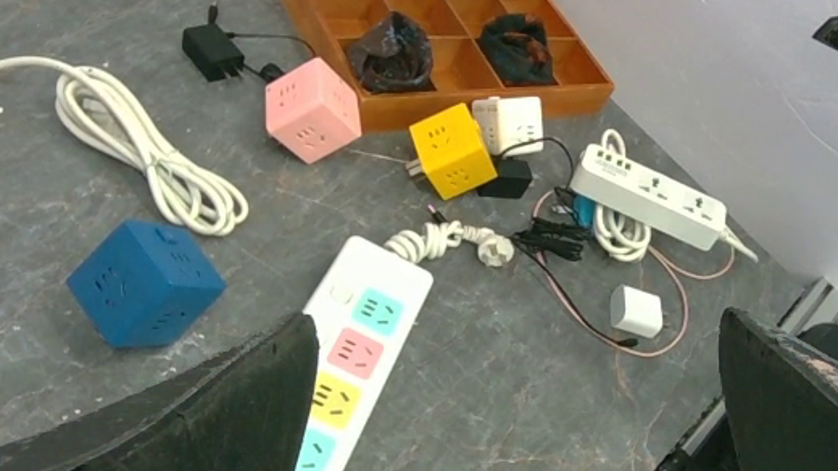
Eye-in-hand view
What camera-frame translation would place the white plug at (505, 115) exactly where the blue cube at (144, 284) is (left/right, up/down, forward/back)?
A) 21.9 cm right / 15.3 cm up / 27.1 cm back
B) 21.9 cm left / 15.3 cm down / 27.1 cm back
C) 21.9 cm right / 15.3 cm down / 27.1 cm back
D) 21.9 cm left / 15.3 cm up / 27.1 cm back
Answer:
B
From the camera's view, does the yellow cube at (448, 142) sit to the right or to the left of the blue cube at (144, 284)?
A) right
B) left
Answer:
A
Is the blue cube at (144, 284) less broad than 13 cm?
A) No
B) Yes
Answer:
B
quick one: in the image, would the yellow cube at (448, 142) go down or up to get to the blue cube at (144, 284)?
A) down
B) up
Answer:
A
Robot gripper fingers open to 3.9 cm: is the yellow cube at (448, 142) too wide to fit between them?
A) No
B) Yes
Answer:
B
